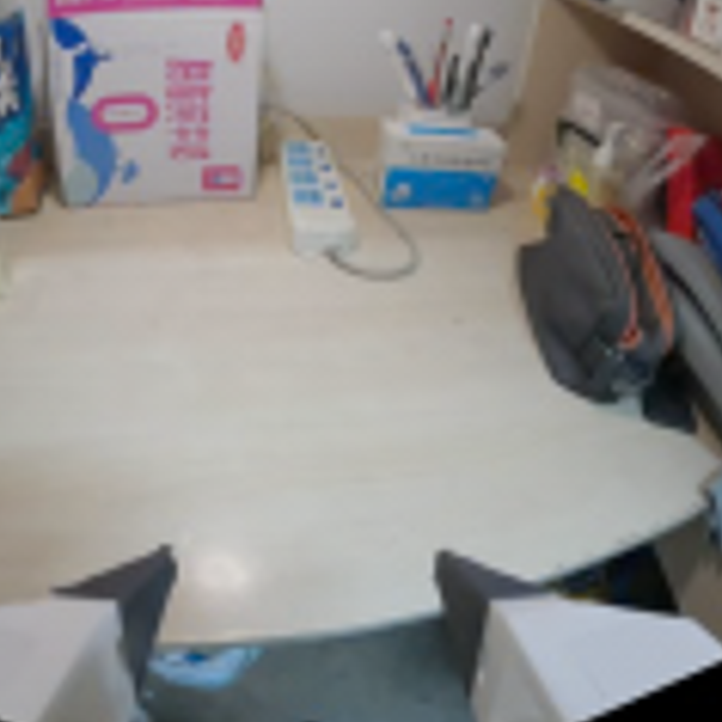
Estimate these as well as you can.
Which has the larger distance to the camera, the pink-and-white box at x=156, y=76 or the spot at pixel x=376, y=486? the pink-and-white box at x=156, y=76
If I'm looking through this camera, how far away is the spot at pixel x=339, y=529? 33.4 centimeters or so.
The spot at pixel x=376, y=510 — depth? 34.8 centimeters, roughly.
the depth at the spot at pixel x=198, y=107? Roughly 48.6 centimeters.
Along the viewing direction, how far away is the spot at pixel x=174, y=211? I'd estimate 55.1 centimeters.
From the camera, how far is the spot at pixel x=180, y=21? Somewhere near 41.2 centimeters.
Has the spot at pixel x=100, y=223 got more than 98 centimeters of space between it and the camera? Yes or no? no
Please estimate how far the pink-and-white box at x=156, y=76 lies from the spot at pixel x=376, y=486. I'd say 43.1 centimeters.
